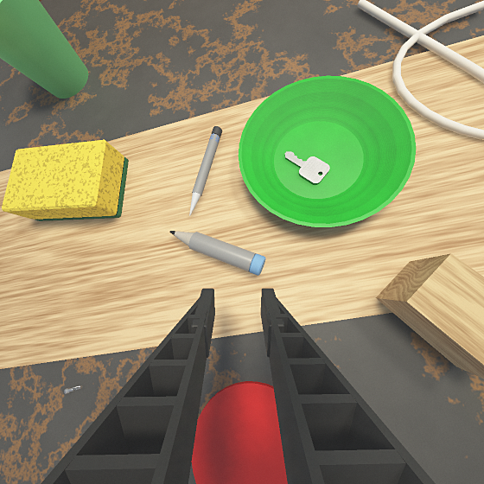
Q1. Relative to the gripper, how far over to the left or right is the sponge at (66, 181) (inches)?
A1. 6.4 in to the left

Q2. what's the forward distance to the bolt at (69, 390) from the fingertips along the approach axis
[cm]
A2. 2.8 cm

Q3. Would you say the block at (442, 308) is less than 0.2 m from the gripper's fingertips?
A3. yes

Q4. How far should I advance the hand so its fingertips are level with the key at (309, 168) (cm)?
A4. 9.0 cm

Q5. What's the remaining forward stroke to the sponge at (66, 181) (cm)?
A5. 9.8 cm

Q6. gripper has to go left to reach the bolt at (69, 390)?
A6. yes

